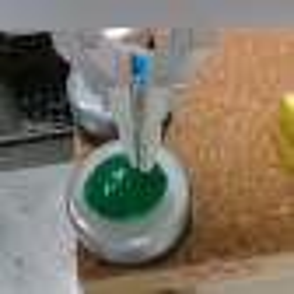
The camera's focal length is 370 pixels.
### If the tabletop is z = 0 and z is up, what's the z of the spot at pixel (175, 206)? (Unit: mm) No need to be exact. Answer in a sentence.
The spot at pixel (175, 206) is 32 millimetres above the tabletop.

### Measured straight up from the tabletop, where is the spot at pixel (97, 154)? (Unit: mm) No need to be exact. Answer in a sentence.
Relative to the tabletop, the height of the spot at pixel (97, 154) is 34 millimetres.

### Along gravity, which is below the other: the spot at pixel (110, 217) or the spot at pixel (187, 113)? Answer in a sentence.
The one that's lower is the spot at pixel (187, 113).

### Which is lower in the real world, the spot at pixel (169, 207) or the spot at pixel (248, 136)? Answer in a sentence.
The one that's lower is the spot at pixel (248, 136).

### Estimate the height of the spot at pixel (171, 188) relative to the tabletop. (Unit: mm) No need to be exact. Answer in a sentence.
The spot at pixel (171, 188) is 33 millimetres above the tabletop.

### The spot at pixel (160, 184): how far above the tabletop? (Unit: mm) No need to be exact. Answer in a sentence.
Measured up from the tabletop, the spot at pixel (160, 184) is at 44 millimetres.

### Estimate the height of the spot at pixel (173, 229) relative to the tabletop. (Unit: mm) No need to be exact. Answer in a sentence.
Measured up from the tabletop, the spot at pixel (173, 229) is at 26 millimetres.

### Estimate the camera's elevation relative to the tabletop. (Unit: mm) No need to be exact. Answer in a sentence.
The lens's height over the tabletop is 210 millimetres.

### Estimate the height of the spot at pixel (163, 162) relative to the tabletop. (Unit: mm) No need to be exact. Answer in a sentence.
Measured up from the tabletop, the spot at pixel (163, 162) is at 33 millimetres.

